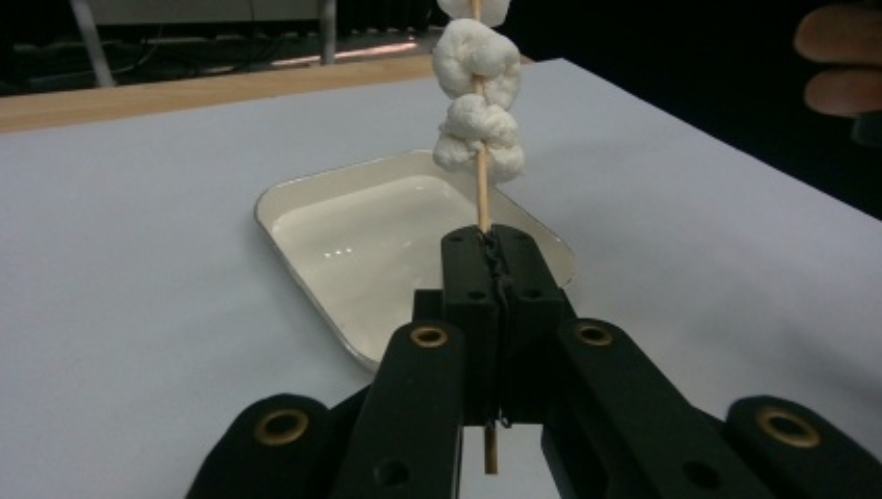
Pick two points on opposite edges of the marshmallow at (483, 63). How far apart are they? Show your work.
Physical size ≈ 2.1 cm
Endpoints: (433, 52), (518, 71)
Size in pixels = √((518 − 433)² + (71 − 52)²) = 87 px
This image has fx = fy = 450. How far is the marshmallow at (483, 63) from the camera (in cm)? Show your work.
Distance from the camera = focal length × physical size / size in pixels = 450 × 2.1 / 87 = 10.9 cm
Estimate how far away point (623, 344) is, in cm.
7.1
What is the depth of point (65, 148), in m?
0.29
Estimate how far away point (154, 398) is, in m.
0.18
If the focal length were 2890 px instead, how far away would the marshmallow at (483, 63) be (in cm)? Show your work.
Distance from the camera = focal length × physical size / size in pixels = 2890 × 2.1 / 87 = 69.8 cm
